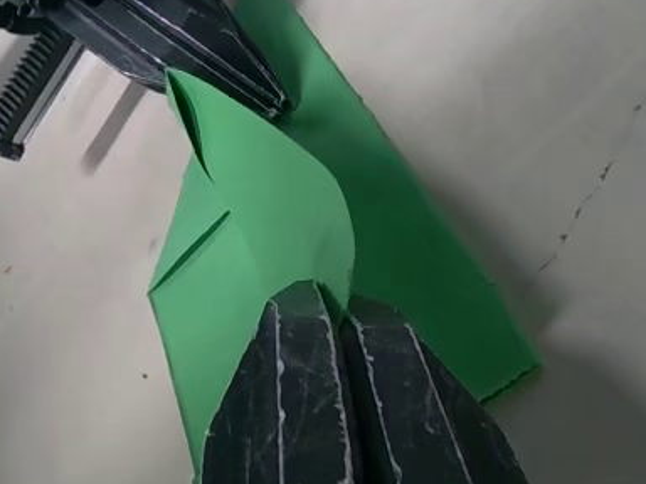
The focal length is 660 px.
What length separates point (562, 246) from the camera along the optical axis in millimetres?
100

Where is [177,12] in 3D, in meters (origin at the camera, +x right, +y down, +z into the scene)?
(-0.035, -0.055, 0.154)

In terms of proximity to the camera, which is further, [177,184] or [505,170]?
[177,184]

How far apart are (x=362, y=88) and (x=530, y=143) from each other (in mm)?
42

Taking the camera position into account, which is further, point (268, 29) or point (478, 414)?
point (268, 29)

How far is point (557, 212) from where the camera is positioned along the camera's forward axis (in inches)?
3.99

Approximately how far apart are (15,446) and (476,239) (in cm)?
14.3

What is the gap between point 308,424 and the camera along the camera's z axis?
6.3 centimetres

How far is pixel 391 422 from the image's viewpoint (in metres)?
0.065

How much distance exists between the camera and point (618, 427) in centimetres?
8.7

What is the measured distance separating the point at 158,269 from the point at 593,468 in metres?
0.109

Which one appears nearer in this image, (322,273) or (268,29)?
(322,273)

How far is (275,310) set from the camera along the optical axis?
84 mm

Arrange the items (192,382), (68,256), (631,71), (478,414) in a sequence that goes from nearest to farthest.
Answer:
(478,414)
(631,71)
(192,382)
(68,256)

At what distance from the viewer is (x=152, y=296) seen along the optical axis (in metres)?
0.162

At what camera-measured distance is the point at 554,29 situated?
109 mm

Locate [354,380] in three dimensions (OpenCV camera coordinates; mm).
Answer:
(3, 15, 74)

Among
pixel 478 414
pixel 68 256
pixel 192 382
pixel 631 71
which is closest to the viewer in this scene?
pixel 478 414

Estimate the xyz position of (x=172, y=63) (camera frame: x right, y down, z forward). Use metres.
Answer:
(-0.037, -0.044, 0.158)

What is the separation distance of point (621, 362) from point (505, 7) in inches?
2.53

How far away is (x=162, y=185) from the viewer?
177 mm

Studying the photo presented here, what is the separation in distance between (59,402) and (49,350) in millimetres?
19

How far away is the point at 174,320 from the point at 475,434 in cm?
9.9
